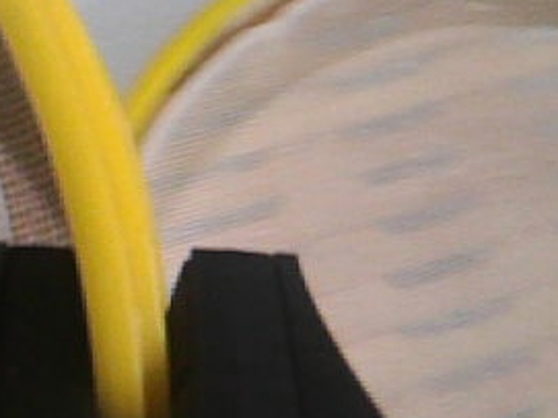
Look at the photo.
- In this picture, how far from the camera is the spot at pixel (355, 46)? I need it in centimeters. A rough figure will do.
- Somewhere near 28 cm.
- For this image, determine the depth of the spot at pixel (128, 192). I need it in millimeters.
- The spot at pixel (128, 192) sits about 100 mm away.
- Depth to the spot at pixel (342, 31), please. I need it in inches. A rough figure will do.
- It's about 11 in away.
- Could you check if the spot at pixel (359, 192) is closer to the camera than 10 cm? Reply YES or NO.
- NO
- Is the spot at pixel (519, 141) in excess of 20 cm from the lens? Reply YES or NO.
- YES
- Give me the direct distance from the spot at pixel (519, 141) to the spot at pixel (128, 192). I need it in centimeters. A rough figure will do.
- Roughly 21 cm.
